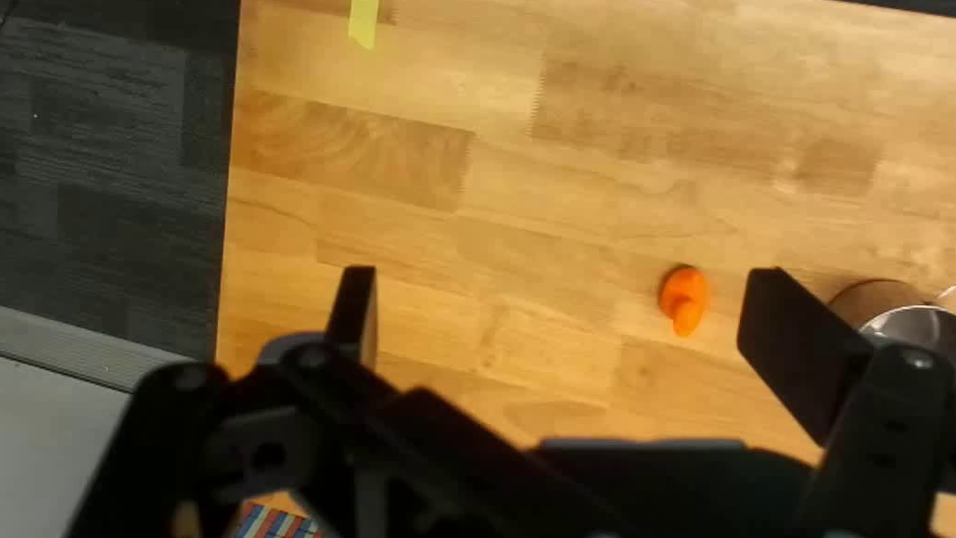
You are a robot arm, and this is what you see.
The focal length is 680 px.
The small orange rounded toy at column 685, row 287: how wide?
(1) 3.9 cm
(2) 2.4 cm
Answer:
1
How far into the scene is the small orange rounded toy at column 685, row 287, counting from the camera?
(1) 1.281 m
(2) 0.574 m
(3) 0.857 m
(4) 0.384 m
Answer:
2
